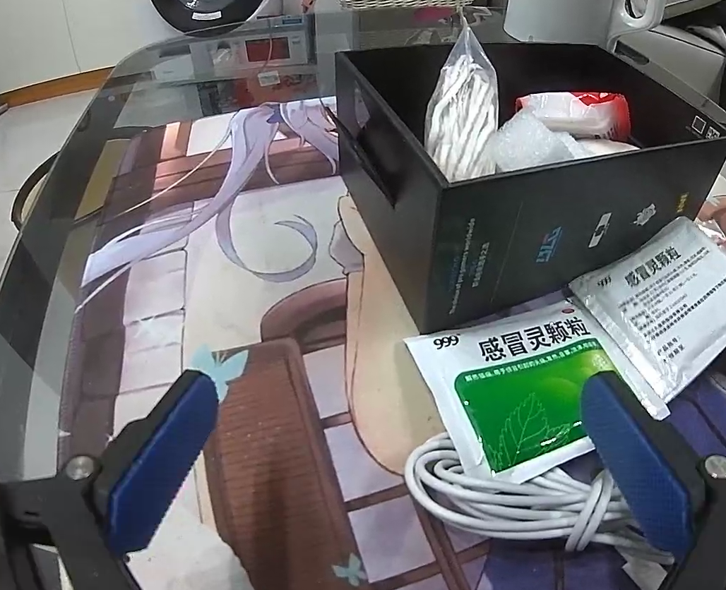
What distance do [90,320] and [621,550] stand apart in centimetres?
23.6

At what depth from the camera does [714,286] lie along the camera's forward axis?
5.81 inches

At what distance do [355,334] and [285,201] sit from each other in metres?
0.093

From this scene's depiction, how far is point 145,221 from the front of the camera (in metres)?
0.220

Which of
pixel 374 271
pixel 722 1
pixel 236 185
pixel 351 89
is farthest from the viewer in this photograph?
pixel 722 1

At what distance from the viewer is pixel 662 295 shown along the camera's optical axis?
0.159 meters

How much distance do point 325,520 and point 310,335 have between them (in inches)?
2.92

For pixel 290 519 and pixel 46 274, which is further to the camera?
pixel 46 274

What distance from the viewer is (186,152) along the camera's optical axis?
0.862ft

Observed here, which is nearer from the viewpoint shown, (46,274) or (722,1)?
(46,274)

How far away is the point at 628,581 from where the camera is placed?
0.103 m

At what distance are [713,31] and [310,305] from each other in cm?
167.7

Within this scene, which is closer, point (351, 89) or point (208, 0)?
point (351, 89)

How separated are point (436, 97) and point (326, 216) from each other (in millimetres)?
85

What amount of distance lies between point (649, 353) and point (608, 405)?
0.079 meters

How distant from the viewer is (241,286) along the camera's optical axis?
19.0cm

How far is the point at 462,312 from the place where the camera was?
16.5 cm

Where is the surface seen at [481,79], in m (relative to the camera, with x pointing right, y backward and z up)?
(0.051, -0.167, 0.093)

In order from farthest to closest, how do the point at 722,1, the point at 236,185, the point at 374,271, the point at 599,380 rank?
the point at 722,1 → the point at 236,185 → the point at 374,271 → the point at 599,380

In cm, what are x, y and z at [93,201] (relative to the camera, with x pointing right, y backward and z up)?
(-17.4, -23.5, 5.4)

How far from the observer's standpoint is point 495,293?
164mm

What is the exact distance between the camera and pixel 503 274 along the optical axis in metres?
0.155

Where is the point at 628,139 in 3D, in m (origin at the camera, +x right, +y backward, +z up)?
(0.161, -0.215, 0.092)
